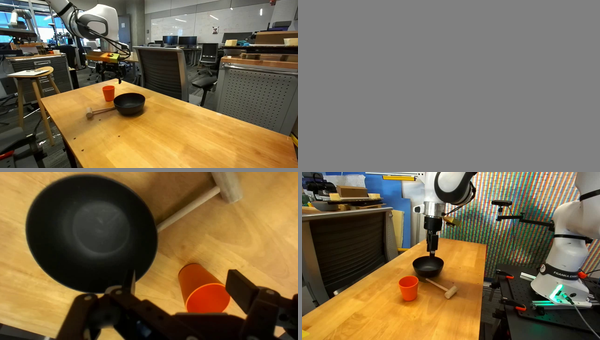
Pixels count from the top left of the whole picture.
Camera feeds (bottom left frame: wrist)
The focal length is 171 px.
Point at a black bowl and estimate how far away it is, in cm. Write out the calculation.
Position in the image: (46, 232)
Opposite edges: (32, 254), (149, 210)
Size in pixels = √((149 - 32)² + (254 - 210)²) = 125 px
Actual size ≈ 16.9 cm
Distance = focal length × actual size / size in pixels = 171 × 16.9 / 125 = 23.1 cm
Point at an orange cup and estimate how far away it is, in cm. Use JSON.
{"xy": [195, 279], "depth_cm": 28.6}
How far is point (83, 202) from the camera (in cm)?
25.6
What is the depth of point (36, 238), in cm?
23.2
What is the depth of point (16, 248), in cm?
29.0
